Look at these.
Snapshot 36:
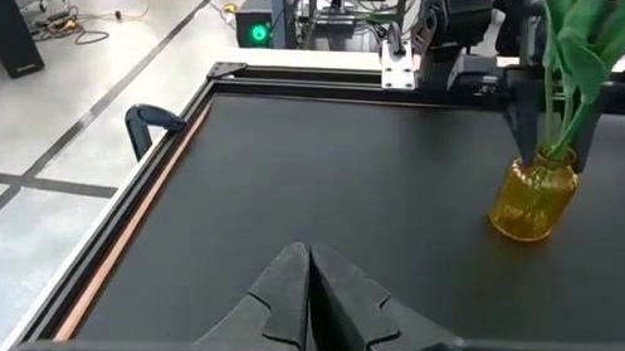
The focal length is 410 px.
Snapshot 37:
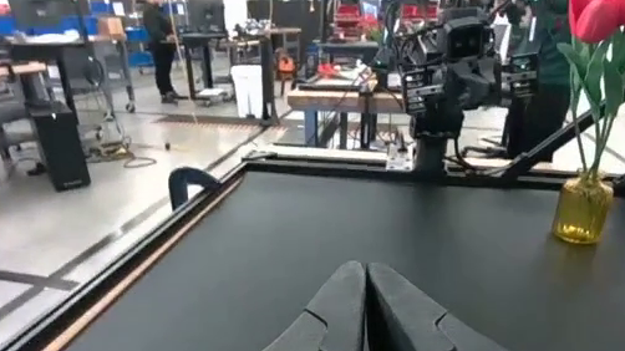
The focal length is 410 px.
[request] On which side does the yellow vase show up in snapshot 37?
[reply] right
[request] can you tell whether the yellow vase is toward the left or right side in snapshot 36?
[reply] right
